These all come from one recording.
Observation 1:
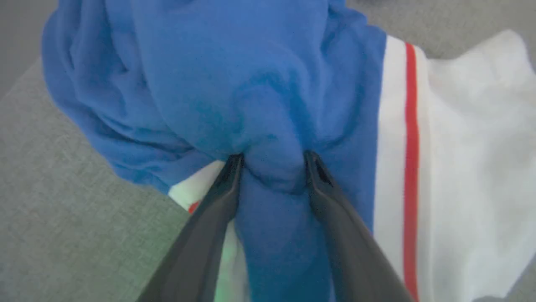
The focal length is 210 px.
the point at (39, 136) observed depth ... 9.9 cm
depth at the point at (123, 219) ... 9.7 cm
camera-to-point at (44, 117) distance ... 10.1 cm
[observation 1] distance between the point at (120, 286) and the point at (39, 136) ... 8.6 cm
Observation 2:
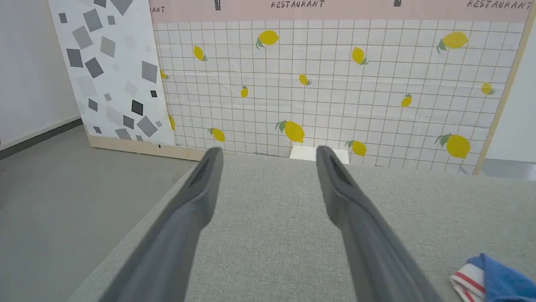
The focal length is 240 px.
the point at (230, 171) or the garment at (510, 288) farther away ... the point at (230, 171)
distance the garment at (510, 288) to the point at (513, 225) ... 12.7 cm
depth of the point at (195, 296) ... 24.1 cm
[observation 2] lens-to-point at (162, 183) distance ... 101.9 cm
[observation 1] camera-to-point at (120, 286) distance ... 9.2 cm
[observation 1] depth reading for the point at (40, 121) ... 10.0 cm
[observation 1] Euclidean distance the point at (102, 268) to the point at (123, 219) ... 2.5 cm
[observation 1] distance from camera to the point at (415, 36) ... 11.8 cm
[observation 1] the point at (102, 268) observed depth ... 9.3 cm
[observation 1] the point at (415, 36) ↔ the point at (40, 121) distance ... 21.3 cm
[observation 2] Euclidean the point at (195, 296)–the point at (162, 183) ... 86.5 cm
